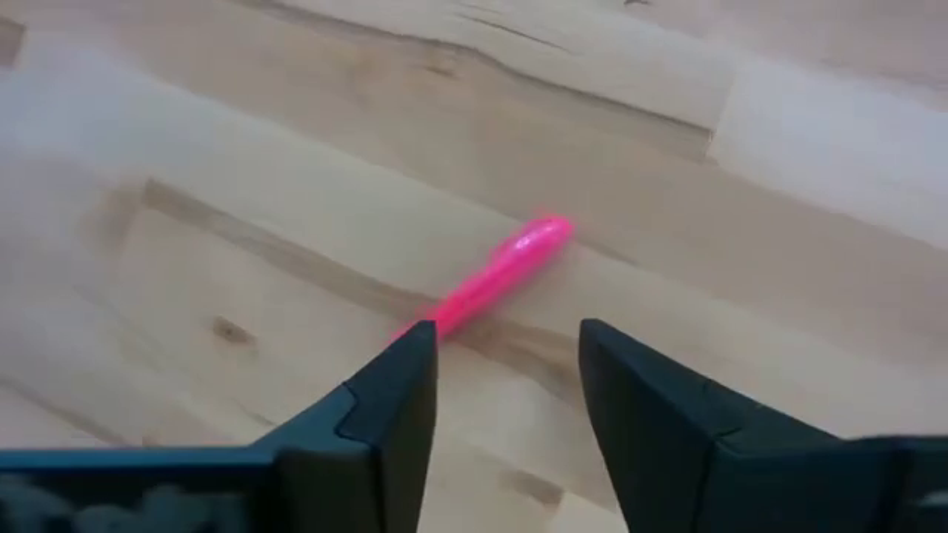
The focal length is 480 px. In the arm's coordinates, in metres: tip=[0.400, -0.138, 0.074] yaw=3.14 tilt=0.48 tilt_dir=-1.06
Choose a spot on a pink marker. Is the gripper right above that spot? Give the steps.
Pink marker: at (495, 277)
Spot straight below the gripper: (550, 321)
Offset right in the picture ≈ -0.019 m
Offset up in the picture ≈ 0.017 m
Picture right, in the arm's axes = (cos(yaw), sin(yaw)) = (cos(3.14), sin(3.14)) = (-1.000, 0.002)
Picture up, in the arm's axes = (-sin(yaw), cos(yaw)) = (-0.002, -1.000)
Move = offset right × picture right + offset up × picture up = -0.019 × (-1.000, 0.002) + 0.017 × (-0.002, -1.000) = (0.019, -0.017) m
Goal = tip + move = (0.400, -0.138) + (0.019, -0.017) = (0.419, -0.155) m
Length of the move = √(0.019² + (-0.017)²) = 0.025 m
Lined up (within 0.02 m)? 0.025 ≥ 0.02, so no
